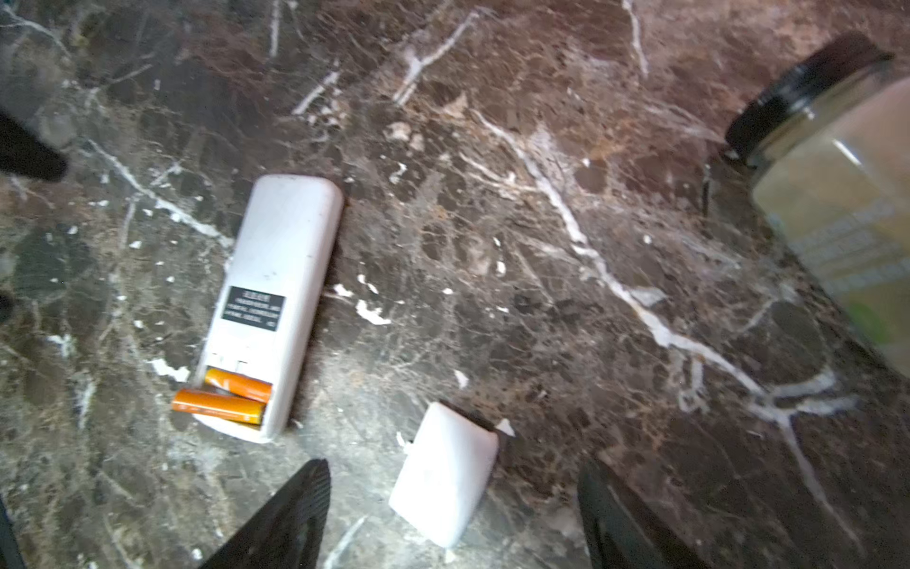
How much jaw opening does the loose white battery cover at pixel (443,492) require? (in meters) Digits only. 0.037
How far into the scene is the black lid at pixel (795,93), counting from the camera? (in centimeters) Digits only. 10.9
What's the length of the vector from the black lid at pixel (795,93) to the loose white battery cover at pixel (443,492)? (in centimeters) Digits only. 19.1
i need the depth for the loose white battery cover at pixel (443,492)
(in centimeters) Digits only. 14.0
